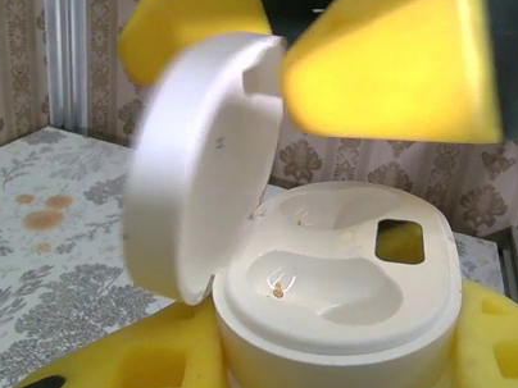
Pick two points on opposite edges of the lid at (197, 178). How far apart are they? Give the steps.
Actual size ≈ 4.2 cm
Opposite edges: (171, 298), (229, 34)
Size in the image = sqrt((229 - 171)^2 + (298 - 34)^2) = 270 px
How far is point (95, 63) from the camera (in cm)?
79.7
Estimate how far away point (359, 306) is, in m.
0.074
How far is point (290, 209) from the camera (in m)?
0.097
